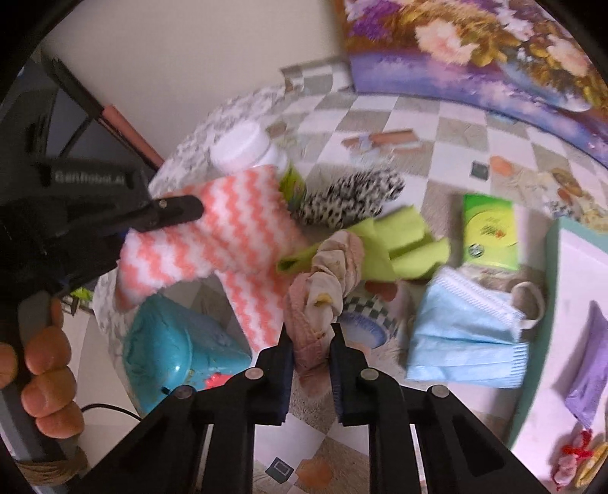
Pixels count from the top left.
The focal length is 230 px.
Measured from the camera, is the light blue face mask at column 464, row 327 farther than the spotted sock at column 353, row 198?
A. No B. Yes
A
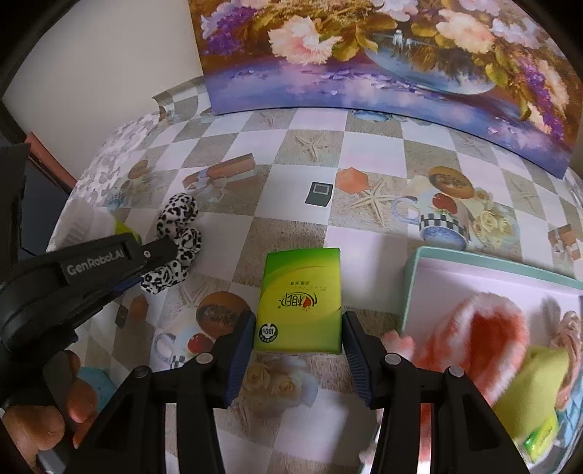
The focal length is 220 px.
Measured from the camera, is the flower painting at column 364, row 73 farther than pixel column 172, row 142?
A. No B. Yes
A
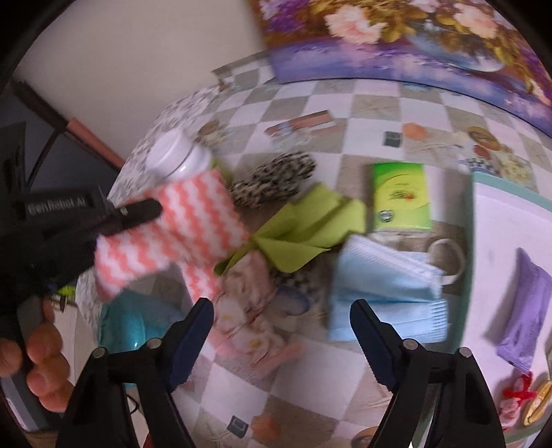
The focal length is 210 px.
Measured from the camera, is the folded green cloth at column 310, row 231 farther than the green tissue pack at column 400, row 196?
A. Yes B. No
A
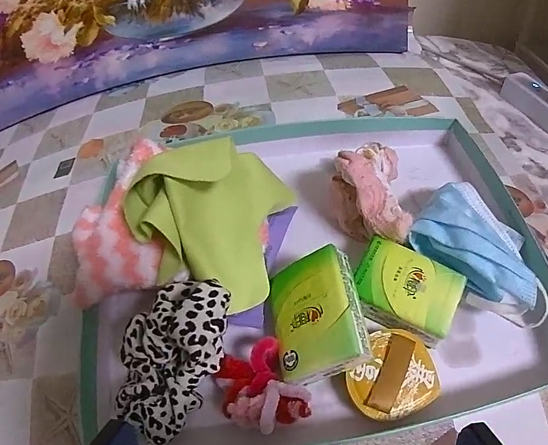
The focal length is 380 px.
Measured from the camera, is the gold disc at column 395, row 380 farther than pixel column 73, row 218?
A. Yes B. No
B
